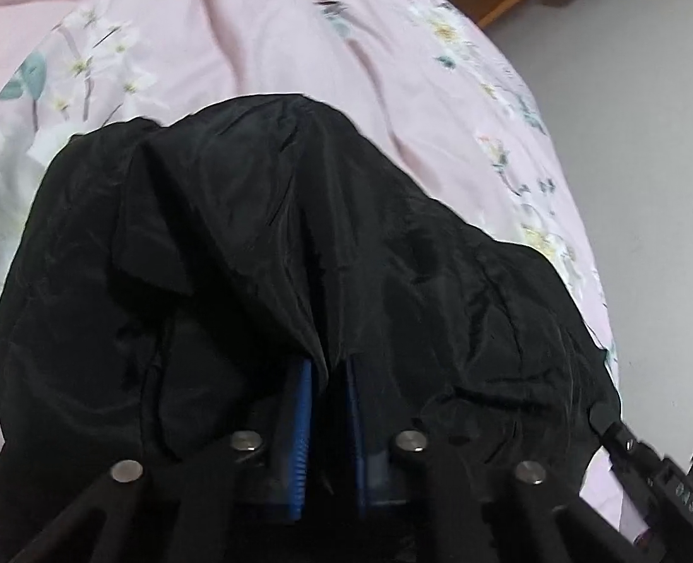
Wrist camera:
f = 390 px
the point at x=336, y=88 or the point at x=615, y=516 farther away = point at x=615, y=516
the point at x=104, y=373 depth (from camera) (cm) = 12.5
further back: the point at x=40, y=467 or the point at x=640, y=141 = point at x=640, y=141
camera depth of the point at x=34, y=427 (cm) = 10.2
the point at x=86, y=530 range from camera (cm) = 4.8
